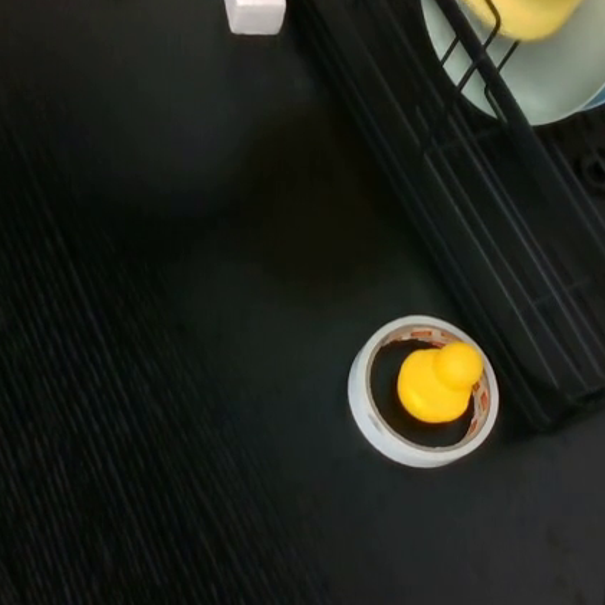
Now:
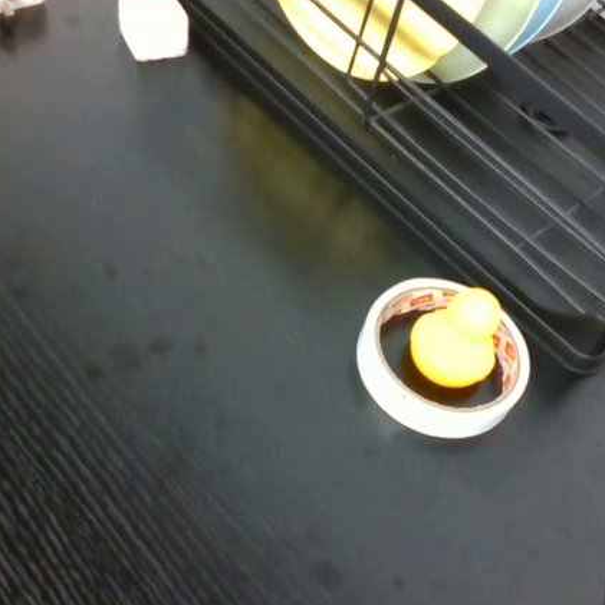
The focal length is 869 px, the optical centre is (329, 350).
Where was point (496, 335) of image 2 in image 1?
[477, 383]
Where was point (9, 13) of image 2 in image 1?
out of view
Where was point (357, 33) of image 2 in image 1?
[440, 59]
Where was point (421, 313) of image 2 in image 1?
[417, 347]
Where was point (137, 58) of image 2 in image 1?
[232, 29]
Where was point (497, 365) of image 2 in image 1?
[470, 408]
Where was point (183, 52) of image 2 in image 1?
[276, 31]
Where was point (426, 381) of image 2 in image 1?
[403, 410]
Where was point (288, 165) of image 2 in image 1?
[340, 174]
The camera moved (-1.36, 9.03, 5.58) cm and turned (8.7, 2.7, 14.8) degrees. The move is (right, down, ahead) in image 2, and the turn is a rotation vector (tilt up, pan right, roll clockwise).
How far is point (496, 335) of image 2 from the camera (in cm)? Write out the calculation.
In image 1: (477, 383)
Lens distortion: small
With the camera's turn undone = (477, 383) rotated by (-8.7, -2.7, -14.8) degrees = (458, 480)
Disparity in y = 480 - 335 = 145 px
Pixels from centre = 480 - 350 = 130 px
Depth = (focal length * move down - pixels from centre * move ahead) / disparity = (869 * 9.03 - 130 * 5.58) / 145 = (7847.07 - 725.4) / 145 = 7121.67 / 145 = 49.1 cm
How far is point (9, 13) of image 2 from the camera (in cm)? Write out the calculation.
In image 1: out of view, so can't triangulate
Depth ≈ 55.3 cm
